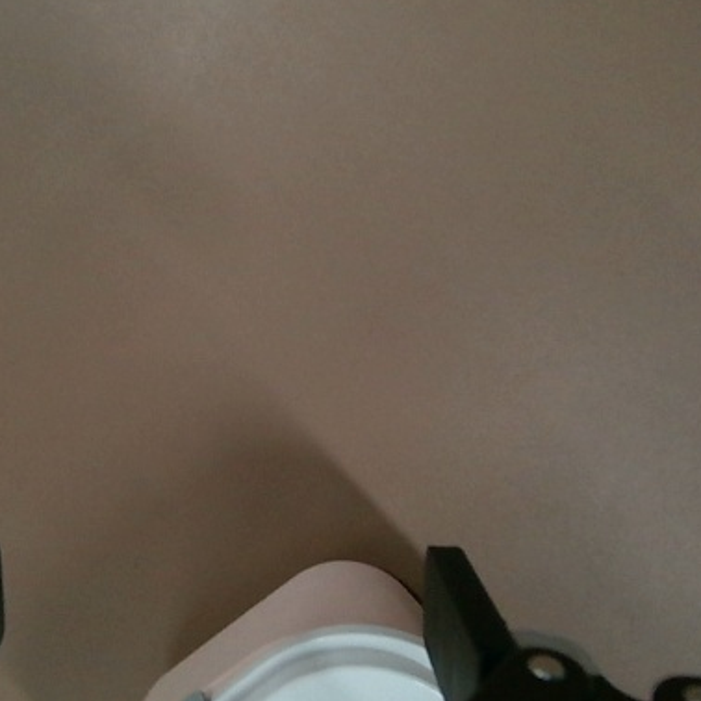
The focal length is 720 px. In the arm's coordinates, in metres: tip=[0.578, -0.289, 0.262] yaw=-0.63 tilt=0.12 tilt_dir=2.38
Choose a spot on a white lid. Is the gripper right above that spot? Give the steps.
White lid: pixel (345, 685)
Spot straight below the gripper: (293, 384)
Error right in the picture ≈ 0.030 m
Error up in the picture ≈ -0.091 m
Picture right, in the arm's axes = (cos(yaw), sin(yaw)) = (cos(-0.63), sin(-0.63)) = (0.808, -0.589)
Picture up, in the arm's axes = (-sin(yaw), cos(yaw)) = (0.589, 0.808)
Move = error right · picture right + error up · picture up = 0.030 · (0.808, -0.589) + (-0.091) · (0.589, 0.808) = (-0.029, -0.091) m
Goal = tip + move = (0.578, -0.289) + (-0.029, -0.091) = (0.549, -0.380) m
Distance to move = √((-0.029)² + (-0.091)²) = 0.096 m
Lined up (within 0.02 m)? 0.096 ≥ 0.02, so no
